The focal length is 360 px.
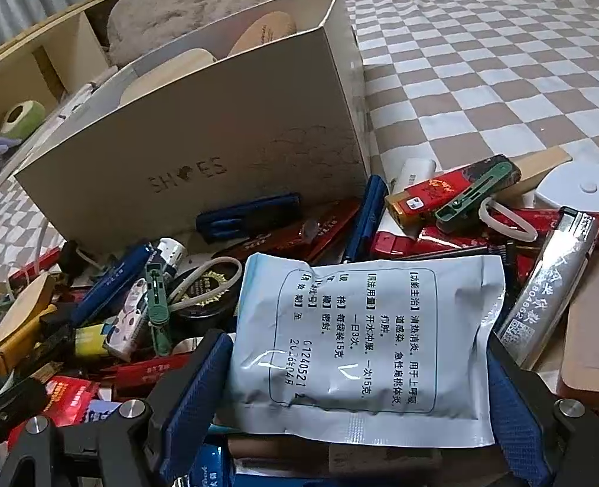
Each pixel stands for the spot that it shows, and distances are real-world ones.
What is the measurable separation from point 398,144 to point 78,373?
27.8 centimetres

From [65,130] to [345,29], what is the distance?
307mm

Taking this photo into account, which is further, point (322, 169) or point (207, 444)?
point (322, 169)

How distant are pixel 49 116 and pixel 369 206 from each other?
3.988ft

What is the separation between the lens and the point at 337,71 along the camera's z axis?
0.181 m

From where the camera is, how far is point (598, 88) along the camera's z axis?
0.740ft

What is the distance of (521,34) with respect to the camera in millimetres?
351

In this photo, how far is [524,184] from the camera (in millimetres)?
181

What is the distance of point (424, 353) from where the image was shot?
0.319 feet

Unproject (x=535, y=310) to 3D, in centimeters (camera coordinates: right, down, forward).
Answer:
(9.4, 2.8, 12.3)

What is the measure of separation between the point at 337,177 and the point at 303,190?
0.083 feet

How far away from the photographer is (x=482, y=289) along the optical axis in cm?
10.4

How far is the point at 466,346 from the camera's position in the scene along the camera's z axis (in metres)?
0.095

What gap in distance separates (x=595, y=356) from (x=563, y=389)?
0.018m

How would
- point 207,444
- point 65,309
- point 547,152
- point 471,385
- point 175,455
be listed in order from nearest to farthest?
point 175,455
point 471,385
point 207,444
point 547,152
point 65,309

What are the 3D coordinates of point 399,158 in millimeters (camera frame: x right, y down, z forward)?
(71, -61, 250)

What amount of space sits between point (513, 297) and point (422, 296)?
0.060 metres

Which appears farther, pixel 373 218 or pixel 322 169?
pixel 322 169

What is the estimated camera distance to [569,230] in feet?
0.413

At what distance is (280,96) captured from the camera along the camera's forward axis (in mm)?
194

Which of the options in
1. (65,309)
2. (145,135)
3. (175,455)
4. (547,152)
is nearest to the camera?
(175,455)

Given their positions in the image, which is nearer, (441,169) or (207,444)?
(207,444)

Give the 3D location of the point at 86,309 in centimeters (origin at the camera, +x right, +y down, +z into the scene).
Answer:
(-14.9, 4.5, 21.9)
